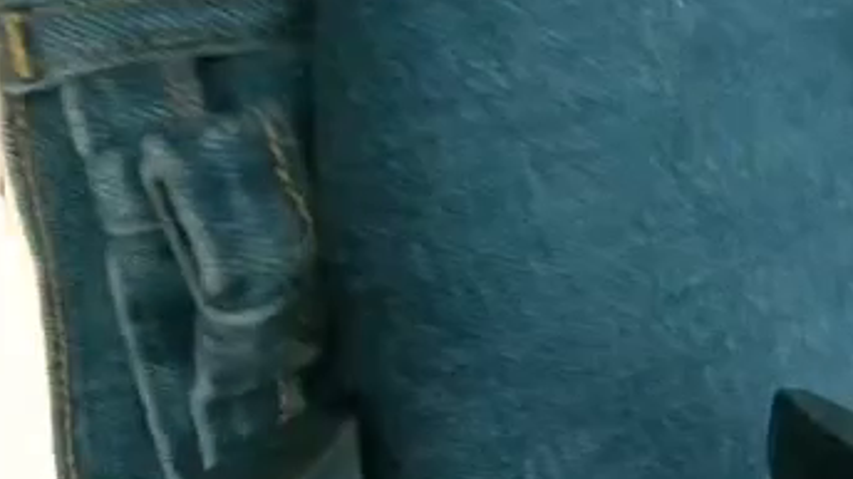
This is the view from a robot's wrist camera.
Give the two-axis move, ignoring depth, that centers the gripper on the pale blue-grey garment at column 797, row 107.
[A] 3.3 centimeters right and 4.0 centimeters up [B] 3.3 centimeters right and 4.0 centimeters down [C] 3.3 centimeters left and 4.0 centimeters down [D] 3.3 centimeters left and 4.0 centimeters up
A

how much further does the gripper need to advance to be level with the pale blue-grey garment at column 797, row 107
2.0 centimeters

